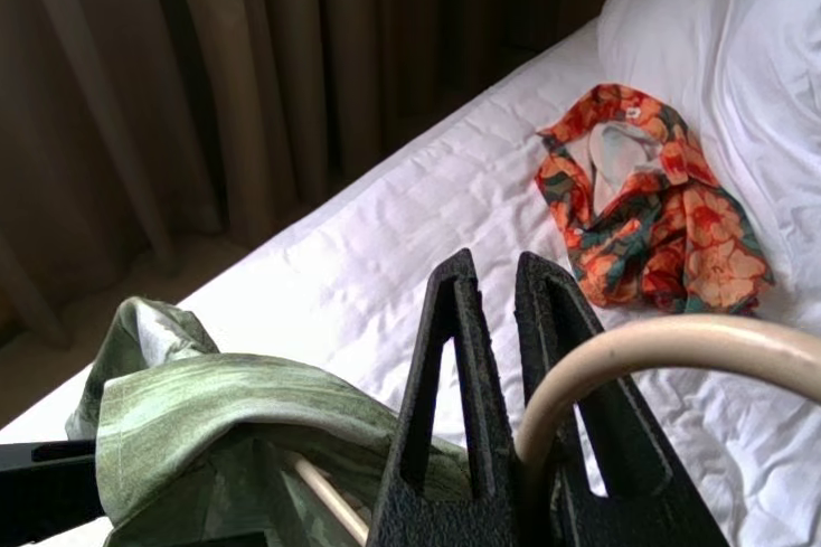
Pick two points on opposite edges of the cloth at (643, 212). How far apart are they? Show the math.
Real size ≈ 22.4 cm
Opposite edges: (567, 248), (716, 179)
Size in pixels = √((716 − 567)² + (248 − 179)²) = 164 px
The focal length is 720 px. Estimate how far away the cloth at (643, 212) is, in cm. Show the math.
Depth = focal length × real size / size in pixels = 720 × 22.4 / 164 = 98.3 cm
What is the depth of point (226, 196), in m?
1.99
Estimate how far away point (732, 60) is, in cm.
100.8
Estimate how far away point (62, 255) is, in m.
1.83
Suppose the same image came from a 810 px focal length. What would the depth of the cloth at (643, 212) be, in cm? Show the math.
Depth = focal length × real size / size in pixels = 810 × 22.4 / 164 = 110.6 cm
